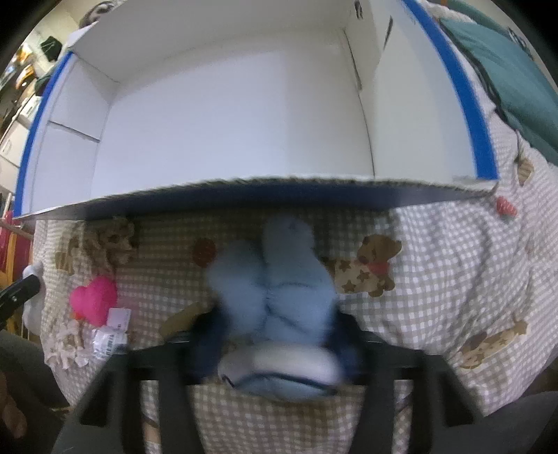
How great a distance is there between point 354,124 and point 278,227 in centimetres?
11.7

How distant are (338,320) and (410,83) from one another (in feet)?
0.410

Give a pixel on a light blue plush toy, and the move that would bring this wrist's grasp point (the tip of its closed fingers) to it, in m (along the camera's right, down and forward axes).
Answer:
[275, 279], offset (-0.002, -0.019, -0.029)

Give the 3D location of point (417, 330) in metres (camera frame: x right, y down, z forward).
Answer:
(0.085, 0.054, 0.101)

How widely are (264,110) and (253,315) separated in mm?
162

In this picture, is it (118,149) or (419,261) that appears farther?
(118,149)

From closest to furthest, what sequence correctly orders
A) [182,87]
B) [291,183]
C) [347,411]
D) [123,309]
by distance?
1. [291,183]
2. [347,411]
3. [123,309]
4. [182,87]

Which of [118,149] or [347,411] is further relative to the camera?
[118,149]

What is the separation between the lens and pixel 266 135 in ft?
0.529

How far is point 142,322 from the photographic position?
0.141 metres

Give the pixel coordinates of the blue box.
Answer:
[243, 195]

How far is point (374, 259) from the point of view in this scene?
13.2 cm

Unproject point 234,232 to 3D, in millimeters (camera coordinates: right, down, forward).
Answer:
(-32, -8, 160)

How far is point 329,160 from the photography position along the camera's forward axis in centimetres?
15.5

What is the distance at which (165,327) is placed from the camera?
136 millimetres

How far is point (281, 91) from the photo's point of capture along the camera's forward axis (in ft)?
0.519

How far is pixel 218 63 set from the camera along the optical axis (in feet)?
0.545

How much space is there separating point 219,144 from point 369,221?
0.138 metres

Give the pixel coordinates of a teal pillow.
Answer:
[499, 70]

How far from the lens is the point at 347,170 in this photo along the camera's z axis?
6.05 inches
